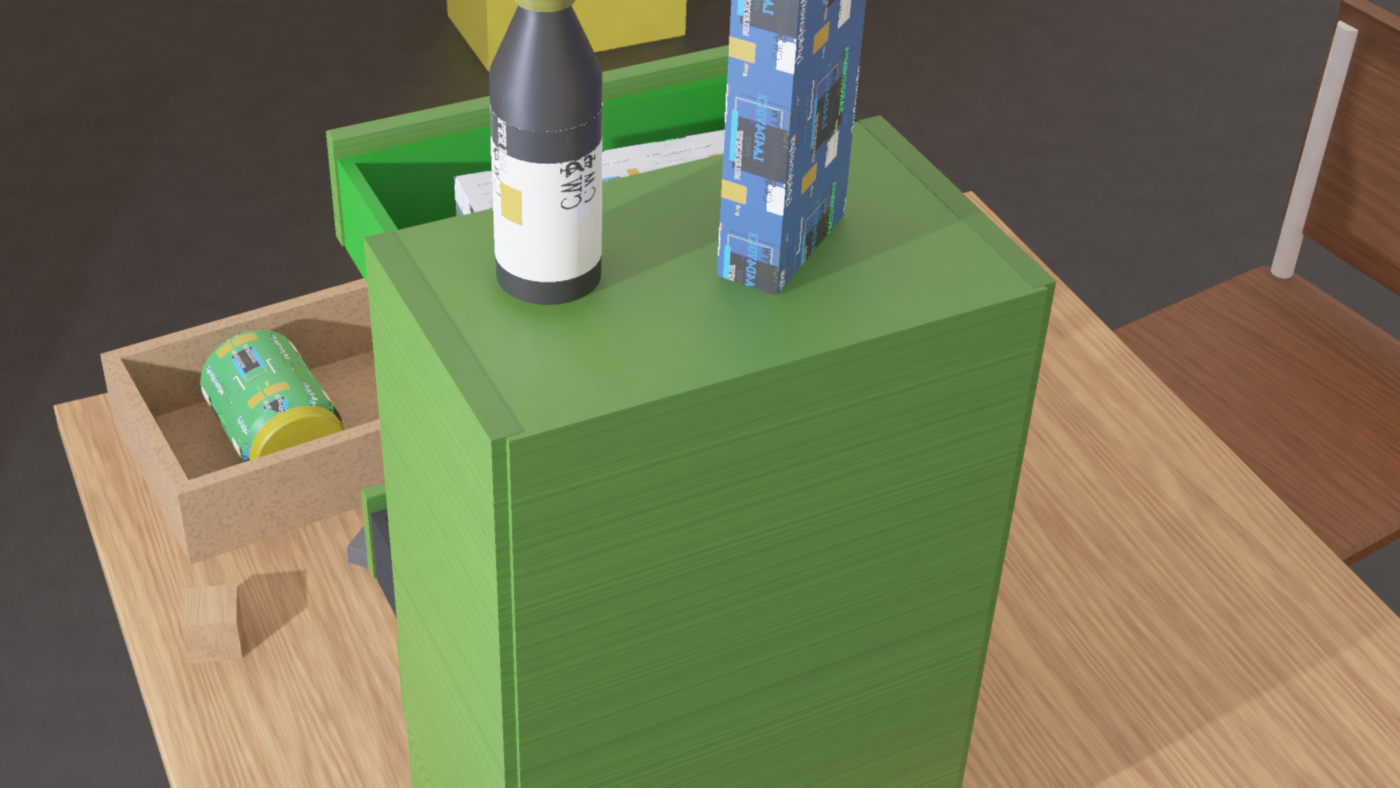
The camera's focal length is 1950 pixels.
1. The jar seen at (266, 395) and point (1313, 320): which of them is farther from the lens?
Point (1313, 320).
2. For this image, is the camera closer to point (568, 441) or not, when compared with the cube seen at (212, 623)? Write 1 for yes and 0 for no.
1
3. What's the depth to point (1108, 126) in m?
3.71 m.
